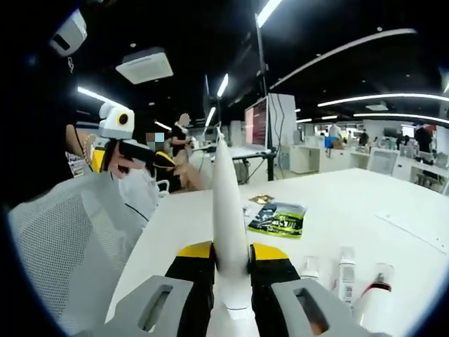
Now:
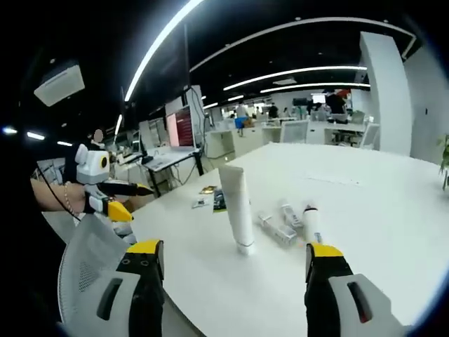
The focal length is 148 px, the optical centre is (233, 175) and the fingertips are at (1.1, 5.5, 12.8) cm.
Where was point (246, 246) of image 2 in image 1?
[231, 309]
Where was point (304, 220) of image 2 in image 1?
[360, 302]
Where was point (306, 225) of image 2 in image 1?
[361, 311]
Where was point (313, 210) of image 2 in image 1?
[384, 291]
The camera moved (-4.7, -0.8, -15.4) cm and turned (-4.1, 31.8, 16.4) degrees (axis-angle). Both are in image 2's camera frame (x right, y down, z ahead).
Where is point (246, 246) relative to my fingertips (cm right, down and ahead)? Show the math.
In image 1: (231, 309)
Lens distortion: too large to triangulate
Depth by eye ≈ 25.9 cm
Right of the camera ≈ 2.6 cm
Down from the camera ≈ 13.4 cm
From the fingertips = (right, down, depth) - fingertips = (2.6, 13.4, 25.9) - (1.1, 5.5, 12.8) = (1.5, 7.9, 13.1) cm
If I closed now, would that point be between the fingertips? no
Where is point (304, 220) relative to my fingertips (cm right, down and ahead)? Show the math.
In image 1: (360, 302)
Lens distortion: too large to triangulate
Depth by eye ≈ 28.8 cm
Right of the camera ≈ 15.6 cm
Down from the camera ≈ 9.9 cm
From the fingertips = (right, down, depth) - fingertips = (15.6, 9.9, 28.8) - (1.1, 5.5, 12.8) = (14.5, 4.4, 16.0) cm
If I closed now, would that point be between the fingertips? no
